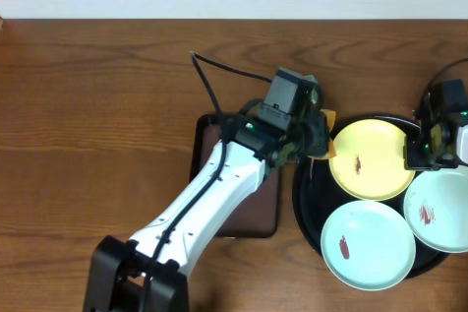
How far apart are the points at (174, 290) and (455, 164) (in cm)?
61.9
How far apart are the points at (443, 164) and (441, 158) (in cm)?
6.1
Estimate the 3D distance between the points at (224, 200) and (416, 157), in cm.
46.8
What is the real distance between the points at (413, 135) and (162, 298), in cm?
58.9
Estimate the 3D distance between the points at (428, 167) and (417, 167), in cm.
2.0
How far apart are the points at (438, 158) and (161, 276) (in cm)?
55.0
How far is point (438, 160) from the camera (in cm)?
81.1
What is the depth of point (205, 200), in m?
0.486
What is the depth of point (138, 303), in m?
0.461
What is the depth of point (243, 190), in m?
0.532
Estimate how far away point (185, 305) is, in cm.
45.8
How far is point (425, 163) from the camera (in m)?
0.850
